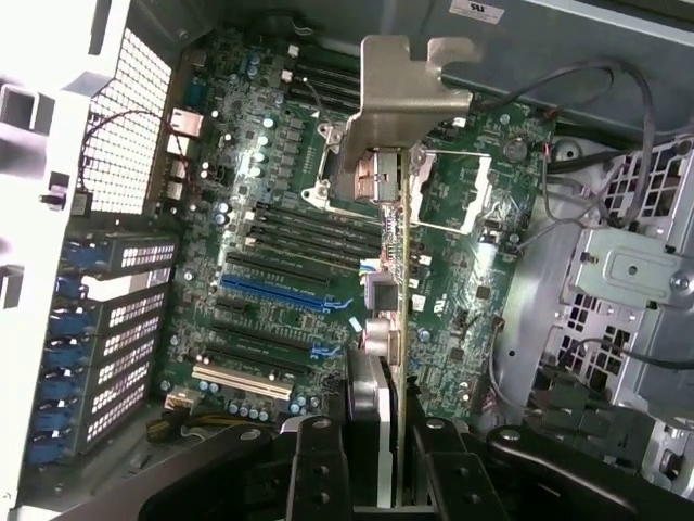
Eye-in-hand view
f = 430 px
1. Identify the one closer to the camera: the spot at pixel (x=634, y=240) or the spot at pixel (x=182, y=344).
The spot at pixel (x=634, y=240).
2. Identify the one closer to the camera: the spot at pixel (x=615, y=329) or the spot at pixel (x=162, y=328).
The spot at pixel (x=615, y=329).
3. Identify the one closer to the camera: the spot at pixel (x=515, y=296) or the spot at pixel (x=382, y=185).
The spot at pixel (x=382, y=185).
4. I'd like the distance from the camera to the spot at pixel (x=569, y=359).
0.364 metres.
